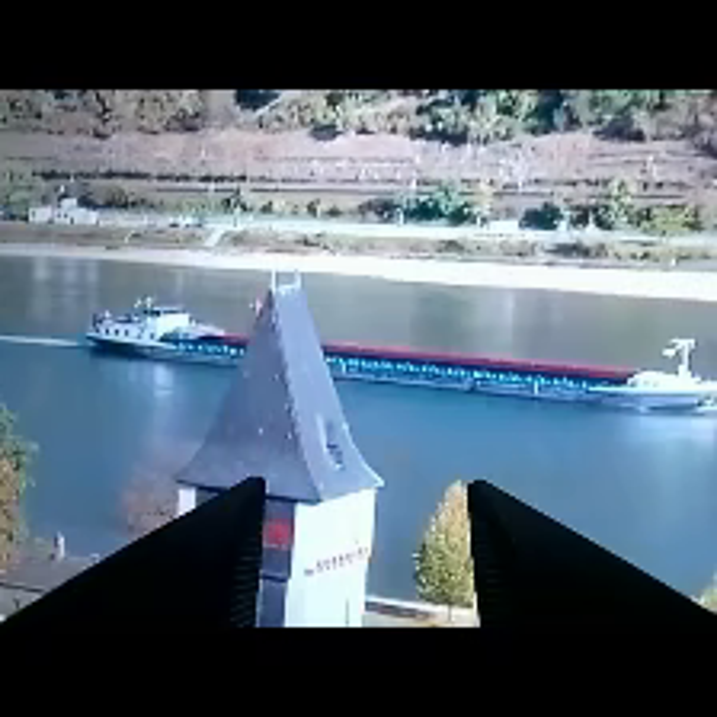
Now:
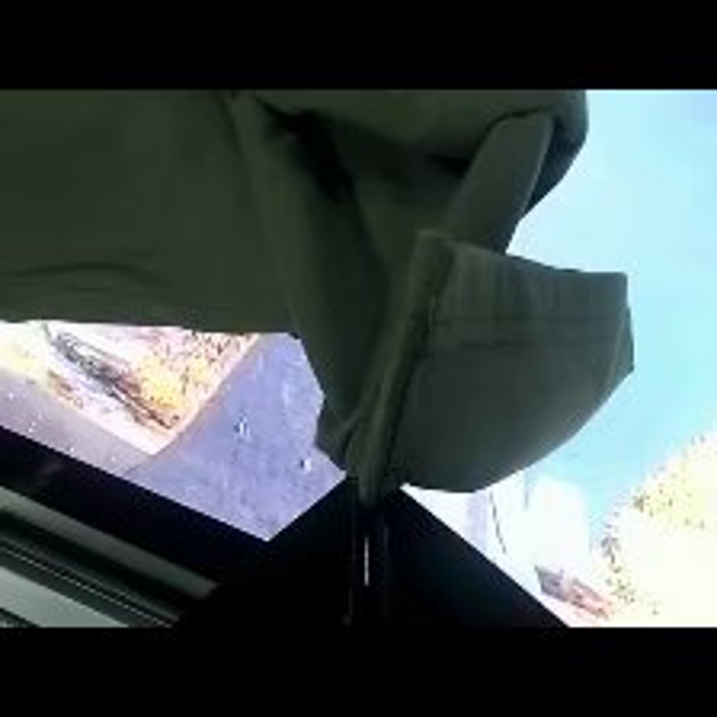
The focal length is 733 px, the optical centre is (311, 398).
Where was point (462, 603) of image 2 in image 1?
on the gripper
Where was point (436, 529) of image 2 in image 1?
on the gripper
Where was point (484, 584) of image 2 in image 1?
on the gripper
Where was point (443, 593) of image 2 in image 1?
on the gripper
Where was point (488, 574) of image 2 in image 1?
on the gripper
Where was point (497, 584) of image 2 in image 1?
on the gripper
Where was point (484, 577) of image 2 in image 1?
on the gripper
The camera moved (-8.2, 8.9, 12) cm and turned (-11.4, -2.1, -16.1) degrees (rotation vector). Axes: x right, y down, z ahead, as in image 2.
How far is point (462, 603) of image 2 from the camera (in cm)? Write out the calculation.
Same point in image 1: it moves with the camera, so can't triangulate
Estimated depth ≈ 10.9 cm
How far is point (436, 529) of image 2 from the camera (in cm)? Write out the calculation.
Same point in image 1: it moves with the camera, so can't triangulate
Estimated depth ≈ 14.2 cm
